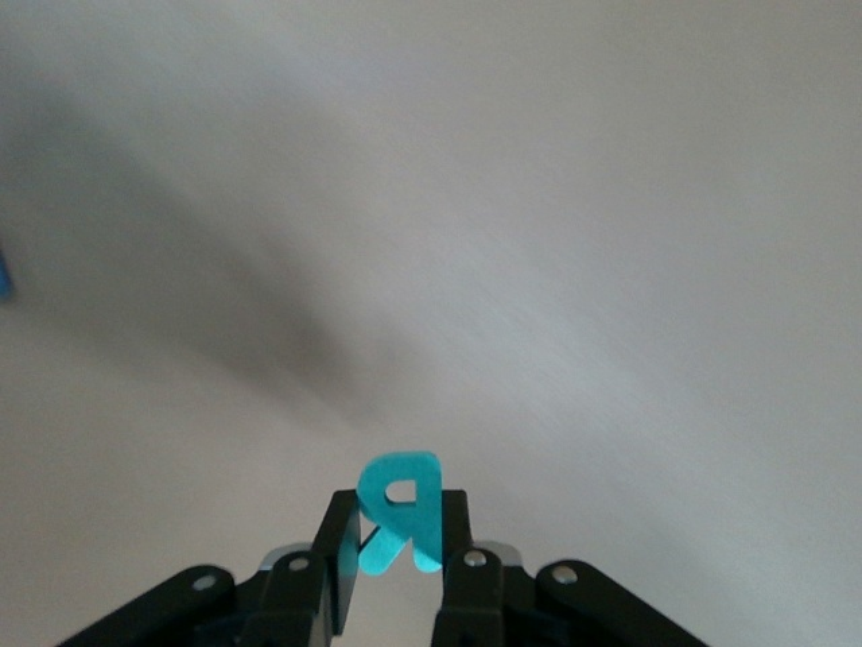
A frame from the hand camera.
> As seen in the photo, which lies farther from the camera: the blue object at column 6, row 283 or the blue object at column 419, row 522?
blue object at column 6, row 283
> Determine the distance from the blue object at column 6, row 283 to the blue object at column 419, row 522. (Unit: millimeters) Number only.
194
